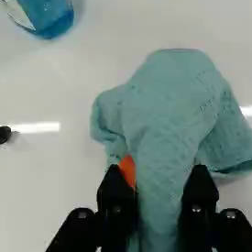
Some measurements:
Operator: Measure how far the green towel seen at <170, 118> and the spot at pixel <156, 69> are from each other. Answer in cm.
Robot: approx. 3.7 cm
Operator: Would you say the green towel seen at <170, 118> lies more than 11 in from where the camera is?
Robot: no
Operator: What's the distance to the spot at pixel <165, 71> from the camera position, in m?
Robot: approx. 0.135 m
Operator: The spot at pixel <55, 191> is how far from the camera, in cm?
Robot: approx. 21.9 cm
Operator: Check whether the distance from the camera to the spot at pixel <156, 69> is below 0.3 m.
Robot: yes
